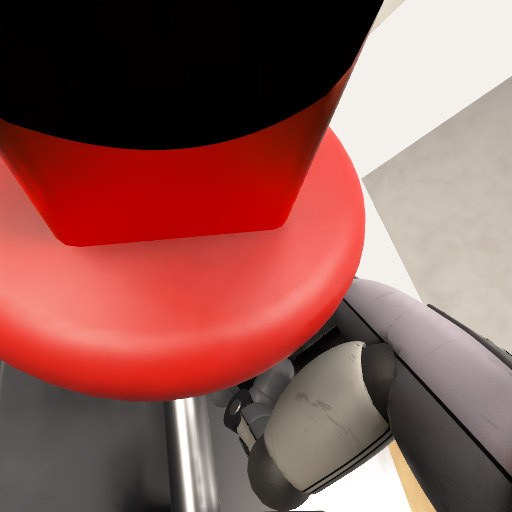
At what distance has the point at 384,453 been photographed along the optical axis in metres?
0.404

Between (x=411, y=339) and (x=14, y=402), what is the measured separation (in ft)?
0.470

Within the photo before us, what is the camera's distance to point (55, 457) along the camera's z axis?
122mm

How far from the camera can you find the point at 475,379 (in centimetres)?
5.8

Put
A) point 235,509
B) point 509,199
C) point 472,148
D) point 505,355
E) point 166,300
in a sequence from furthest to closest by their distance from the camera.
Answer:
point 472,148 > point 509,199 > point 235,509 > point 505,355 > point 166,300

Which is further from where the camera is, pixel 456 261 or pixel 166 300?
pixel 456 261

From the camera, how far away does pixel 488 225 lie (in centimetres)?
399.5

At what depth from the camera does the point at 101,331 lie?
22 mm

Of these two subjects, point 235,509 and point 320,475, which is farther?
point 235,509

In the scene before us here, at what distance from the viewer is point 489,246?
394.4cm

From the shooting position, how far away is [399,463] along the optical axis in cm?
200.0

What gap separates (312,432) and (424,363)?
30mm

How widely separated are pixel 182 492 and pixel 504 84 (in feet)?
18.978

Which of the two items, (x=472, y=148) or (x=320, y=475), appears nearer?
(x=320, y=475)

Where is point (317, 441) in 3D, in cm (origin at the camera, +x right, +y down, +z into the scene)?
(1.4, 4.3, 7.3)

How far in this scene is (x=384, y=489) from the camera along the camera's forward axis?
1.209 ft

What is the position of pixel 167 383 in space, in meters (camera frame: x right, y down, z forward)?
(-0.006, 0.009, 0.023)

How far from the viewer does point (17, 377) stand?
12.5cm

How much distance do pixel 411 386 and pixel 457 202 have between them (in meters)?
5.094

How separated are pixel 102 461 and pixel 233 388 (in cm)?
6.2

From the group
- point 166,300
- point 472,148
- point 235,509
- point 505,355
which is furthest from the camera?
point 472,148

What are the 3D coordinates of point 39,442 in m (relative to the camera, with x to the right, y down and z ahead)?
(-0.084, 0.072, 0.120)

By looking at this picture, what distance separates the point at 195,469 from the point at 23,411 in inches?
2.82
